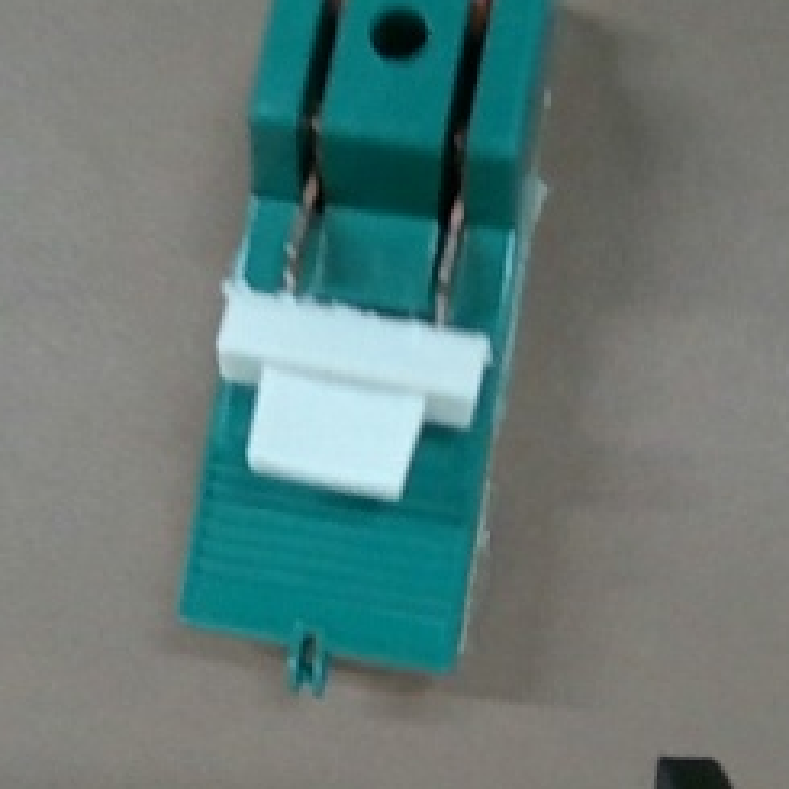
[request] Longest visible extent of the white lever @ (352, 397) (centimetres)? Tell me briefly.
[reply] It's about 3.7cm long.
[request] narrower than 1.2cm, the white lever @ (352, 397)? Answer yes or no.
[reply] No.
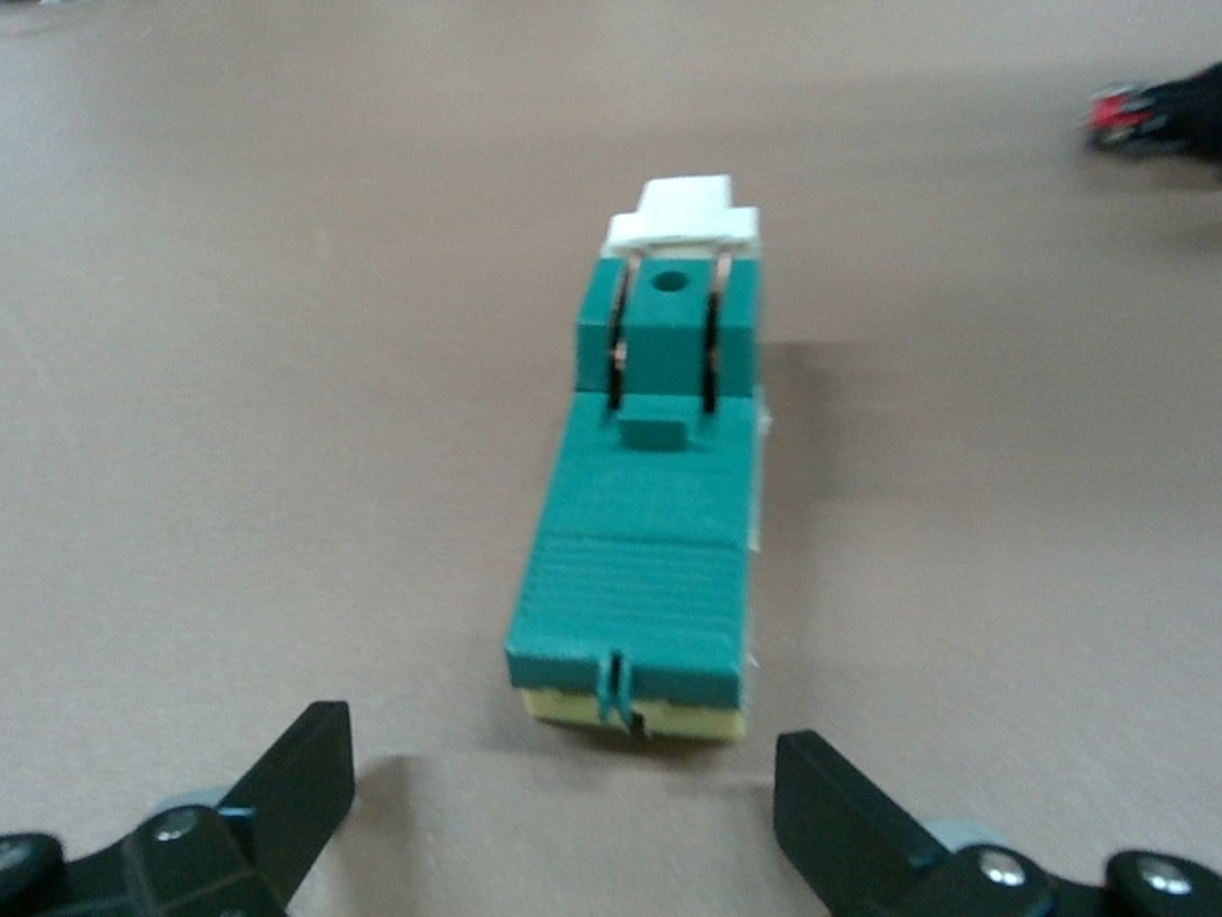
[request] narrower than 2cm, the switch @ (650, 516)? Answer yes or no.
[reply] No.
